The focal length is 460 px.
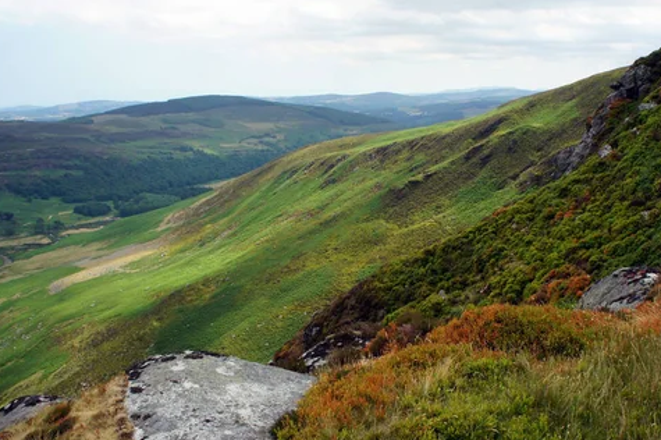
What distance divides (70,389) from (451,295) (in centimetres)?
4800

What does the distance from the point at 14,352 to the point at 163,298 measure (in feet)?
93.5

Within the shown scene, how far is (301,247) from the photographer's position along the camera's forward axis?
76.7 m

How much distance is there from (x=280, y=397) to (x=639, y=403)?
7.80 meters

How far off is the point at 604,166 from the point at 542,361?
29.3 metres

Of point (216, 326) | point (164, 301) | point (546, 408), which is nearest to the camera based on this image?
point (546, 408)

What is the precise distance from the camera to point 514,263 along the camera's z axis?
97.7ft

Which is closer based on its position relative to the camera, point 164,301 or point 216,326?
point 216,326

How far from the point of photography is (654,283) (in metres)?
15.9

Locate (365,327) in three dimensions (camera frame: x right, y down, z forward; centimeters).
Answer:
(199, 606, 2625)

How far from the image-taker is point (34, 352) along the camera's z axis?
76.3 metres

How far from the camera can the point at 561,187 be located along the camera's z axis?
119 feet

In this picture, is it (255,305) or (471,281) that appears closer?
(471,281)

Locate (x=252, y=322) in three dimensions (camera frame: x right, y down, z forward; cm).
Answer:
(-924, 1222, 5645)

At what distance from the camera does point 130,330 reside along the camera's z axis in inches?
2646

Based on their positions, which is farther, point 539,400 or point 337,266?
point 337,266

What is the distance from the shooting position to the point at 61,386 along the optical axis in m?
58.3

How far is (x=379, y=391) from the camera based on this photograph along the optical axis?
9.36m

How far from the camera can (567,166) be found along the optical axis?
4497 cm

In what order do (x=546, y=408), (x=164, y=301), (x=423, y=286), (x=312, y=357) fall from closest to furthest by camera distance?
(x=546, y=408)
(x=312, y=357)
(x=423, y=286)
(x=164, y=301)

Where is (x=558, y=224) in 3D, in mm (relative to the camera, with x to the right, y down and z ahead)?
(15673, 342, 31102)

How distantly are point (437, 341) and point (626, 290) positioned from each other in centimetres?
914

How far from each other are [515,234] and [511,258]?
3950 millimetres
